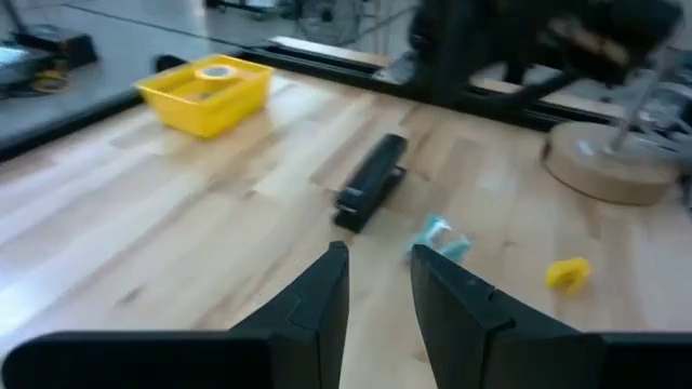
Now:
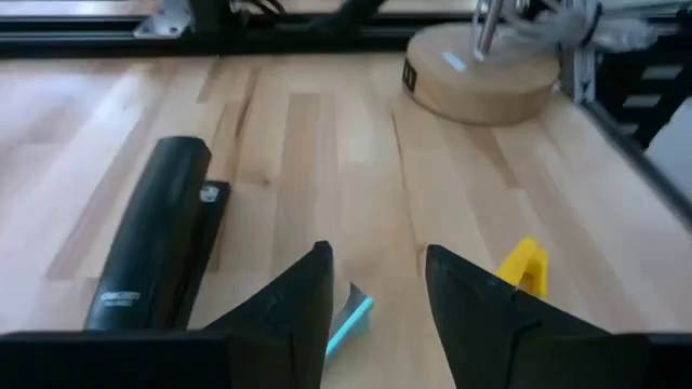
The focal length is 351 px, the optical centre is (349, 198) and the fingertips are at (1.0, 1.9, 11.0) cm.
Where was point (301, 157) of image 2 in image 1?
[452, 173]
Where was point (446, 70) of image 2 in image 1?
[575, 151]
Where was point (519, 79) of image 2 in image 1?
[636, 174]
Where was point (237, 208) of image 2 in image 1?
[407, 184]
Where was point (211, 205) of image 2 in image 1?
[394, 177]
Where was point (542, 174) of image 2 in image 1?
[622, 239]
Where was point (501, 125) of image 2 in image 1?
[608, 202]
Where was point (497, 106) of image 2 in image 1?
[609, 187]
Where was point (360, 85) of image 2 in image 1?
[507, 146]
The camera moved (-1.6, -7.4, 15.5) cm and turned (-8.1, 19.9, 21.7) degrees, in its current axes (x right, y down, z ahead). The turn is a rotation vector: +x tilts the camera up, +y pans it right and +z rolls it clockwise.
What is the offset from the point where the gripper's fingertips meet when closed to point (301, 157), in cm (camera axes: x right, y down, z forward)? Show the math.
Match in image 1: (452, 173)
Lens distortion: small
Without the rotation = (452, 173) rotated by (8.1, -19.9, -21.7) degrees = (305, 111)
Shift in y = 111 - 157 = -46 px
Pixels from centre = 111 - 198 = -87 px
Depth = (focal length * move down - pixels from centre * move ahead) / shift = (351 * (-7.4) - (-87) * 15.5) / (-46) = (-2597.4 - (-1348.5)) / (-46) = -1248.9 / (-46) = 27.2 cm
Right of the camera = (x - centre x) * depth / focal length = (301 - 349) * 27.2 / 351 = -3.7 cm
Down from the camera = (y - centre y) * depth / focal length = (157 - 198) * 27.2 / 351 = -3.2 cm
Offset = (right, down, depth) - fingertips = (-3.7, -3.2, 27.2) - (1.0, 1.9, 11.0) = (-4.7, -5.1, 16.2) cm
Would closing now pinch that exact spot? no
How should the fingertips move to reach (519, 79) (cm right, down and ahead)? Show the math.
Match in image 1: (636, 174)
Lens distortion: small
Without the rotation = (636, 174) rotated by (8.1, -19.9, -21.7) degrees = (449, 63)
Shift in x = 449 - 519 = -70 px
Pixels from centre = 449 - 349 = 100 px
Depth = (focal length * move right - pixels from centre * move ahead) / shift = (351 * (-1.6) - 100 * 15.5) / (-70) = (-561.6 - 1550) / (-70) = -2111.6 / (-70) = 30.2 cm
Right of the camera ≈ 14.8 cm
Down from the camera ≈ -10.3 cm
Offset = (right, down, depth) - fingertips = (14.8, -10.3, 30.2) - (1.0, 1.9, 11.0) = (13.8, -12.2, 19.2) cm
Would closing now pinch that exact spot? no
